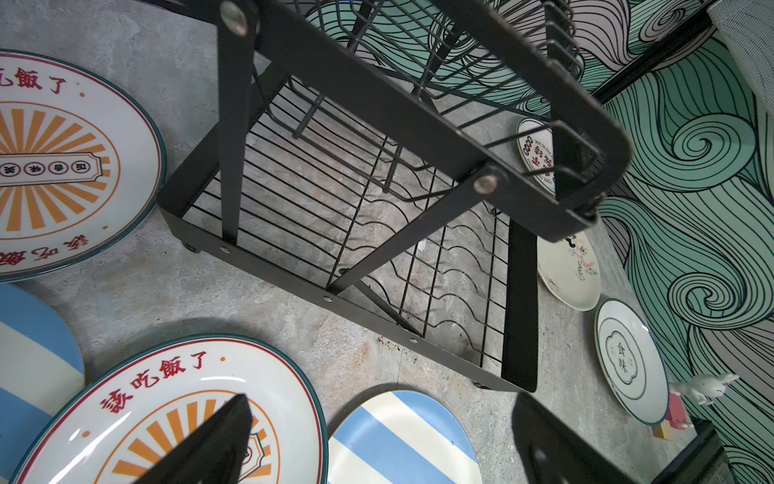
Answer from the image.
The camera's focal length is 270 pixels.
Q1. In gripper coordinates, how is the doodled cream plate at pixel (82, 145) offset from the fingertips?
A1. Using the gripper's own axes, the move from the fingertips to the doodled cream plate at pixel (82, 145) is 0.276m to the left, 0.055m up and 0.208m forward.

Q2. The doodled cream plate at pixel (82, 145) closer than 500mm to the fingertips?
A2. yes

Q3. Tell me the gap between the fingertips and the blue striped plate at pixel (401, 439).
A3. The gap between the jaw tips and the blue striped plate at pixel (401, 439) is about 0.242m.

